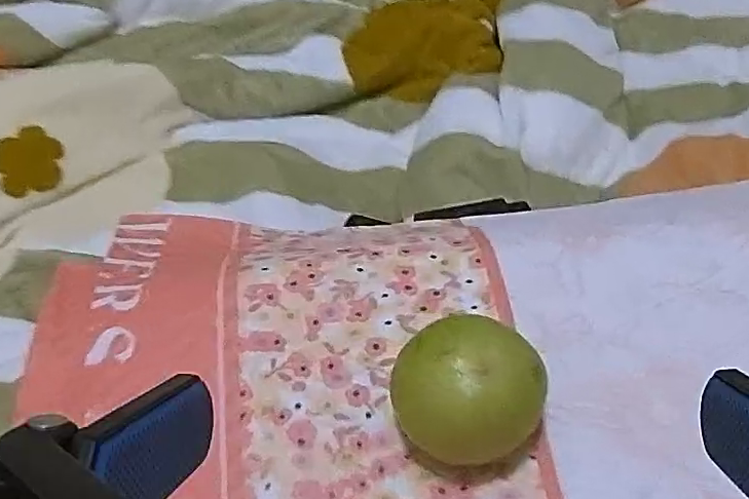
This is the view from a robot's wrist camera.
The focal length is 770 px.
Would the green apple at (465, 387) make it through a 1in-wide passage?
No

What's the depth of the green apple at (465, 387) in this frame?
9.4in

